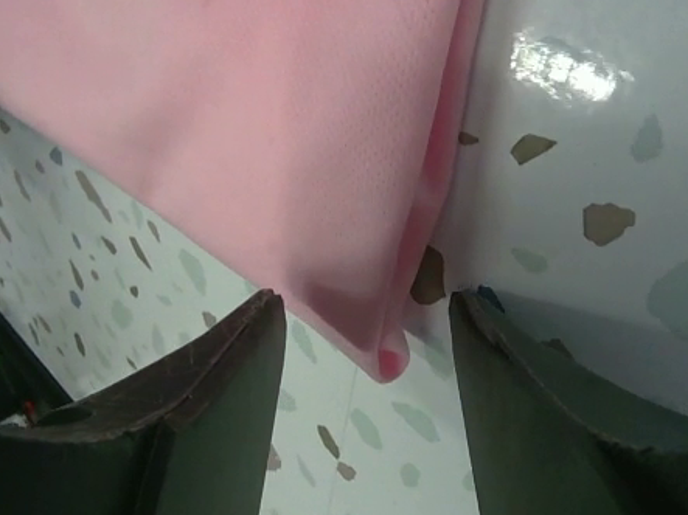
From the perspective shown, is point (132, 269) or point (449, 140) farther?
point (132, 269)

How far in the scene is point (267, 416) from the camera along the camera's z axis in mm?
129

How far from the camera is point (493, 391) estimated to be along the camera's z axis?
0.338 ft

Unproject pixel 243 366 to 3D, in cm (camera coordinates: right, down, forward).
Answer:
(-1.7, 1.8, 10.4)

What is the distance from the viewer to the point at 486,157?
5.09 inches

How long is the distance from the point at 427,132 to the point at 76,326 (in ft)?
1.089

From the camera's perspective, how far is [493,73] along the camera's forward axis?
12.0 centimetres

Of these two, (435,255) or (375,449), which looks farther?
(375,449)

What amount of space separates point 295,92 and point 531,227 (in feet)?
0.193

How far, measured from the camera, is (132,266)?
28.9 cm

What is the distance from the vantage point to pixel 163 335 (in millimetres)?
297

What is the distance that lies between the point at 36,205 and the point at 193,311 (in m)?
0.154

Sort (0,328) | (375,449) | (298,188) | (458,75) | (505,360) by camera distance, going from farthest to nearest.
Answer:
(0,328), (375,449), (298,188), (458,75), (505,360)

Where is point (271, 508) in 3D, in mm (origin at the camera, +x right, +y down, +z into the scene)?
(-34, 116, 290)

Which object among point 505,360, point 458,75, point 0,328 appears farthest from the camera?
point 0,328

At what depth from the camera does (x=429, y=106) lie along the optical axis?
4.70 inches

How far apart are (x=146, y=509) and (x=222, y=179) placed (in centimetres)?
11.1

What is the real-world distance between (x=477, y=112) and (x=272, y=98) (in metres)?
0.047

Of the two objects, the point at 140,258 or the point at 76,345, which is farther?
the point at 76,345

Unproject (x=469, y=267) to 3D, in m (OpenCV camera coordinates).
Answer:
(0.030, 0.002, 0.145)

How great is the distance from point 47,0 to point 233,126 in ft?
0.314

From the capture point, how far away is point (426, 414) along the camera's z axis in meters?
0.180

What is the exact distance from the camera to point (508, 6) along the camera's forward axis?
112 mm
